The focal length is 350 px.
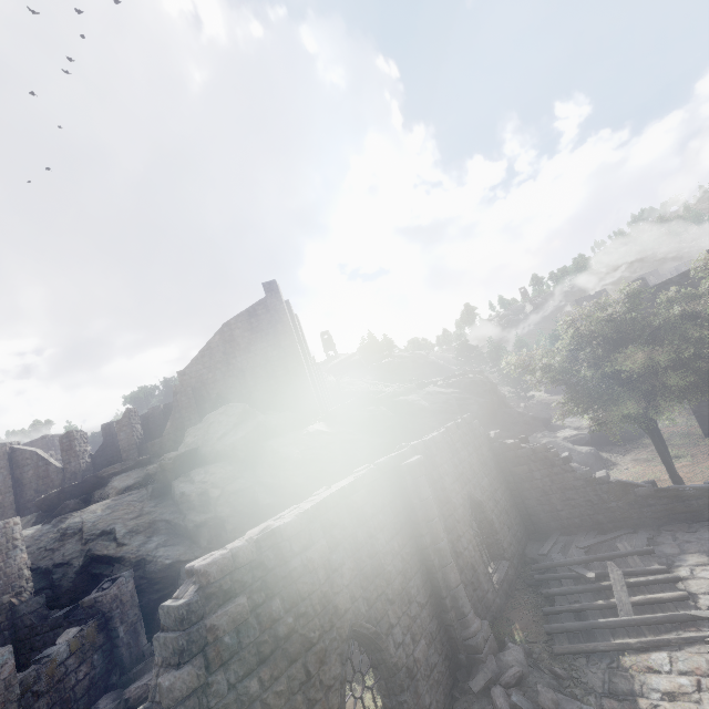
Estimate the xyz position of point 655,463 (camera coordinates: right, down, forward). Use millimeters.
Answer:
(20402, 7402, 24047)

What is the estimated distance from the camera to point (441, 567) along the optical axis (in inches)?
426

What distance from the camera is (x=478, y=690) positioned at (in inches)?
362

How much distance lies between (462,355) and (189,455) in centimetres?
6296

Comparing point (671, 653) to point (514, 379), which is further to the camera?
point (514, 379)

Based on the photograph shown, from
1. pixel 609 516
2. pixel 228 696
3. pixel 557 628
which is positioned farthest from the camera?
pixel 609 516

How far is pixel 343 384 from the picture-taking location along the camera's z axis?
55125 mm

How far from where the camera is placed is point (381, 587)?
908 centimetres

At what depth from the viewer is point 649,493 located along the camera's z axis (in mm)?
15273

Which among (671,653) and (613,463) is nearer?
(671,653)

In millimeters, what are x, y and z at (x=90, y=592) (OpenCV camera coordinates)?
(-13311, 11971, 17859)

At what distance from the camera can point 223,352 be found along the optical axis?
1192 inches

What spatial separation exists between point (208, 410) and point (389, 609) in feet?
79.3

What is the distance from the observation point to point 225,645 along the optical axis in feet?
19.7

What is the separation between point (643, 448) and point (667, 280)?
12.9 m

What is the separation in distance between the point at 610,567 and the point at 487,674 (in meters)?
5.98

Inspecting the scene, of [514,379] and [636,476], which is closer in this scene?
[636,476]

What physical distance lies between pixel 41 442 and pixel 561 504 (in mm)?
56647

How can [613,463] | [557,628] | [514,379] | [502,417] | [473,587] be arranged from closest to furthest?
[557,628] → [473,587] → [613,463] → [502,417] → [514,379]

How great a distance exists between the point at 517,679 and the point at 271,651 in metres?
7.22

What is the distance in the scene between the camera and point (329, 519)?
8633mm

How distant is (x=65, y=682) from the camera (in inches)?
479

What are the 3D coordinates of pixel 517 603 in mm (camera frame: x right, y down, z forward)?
(6140, 9345, 13320)
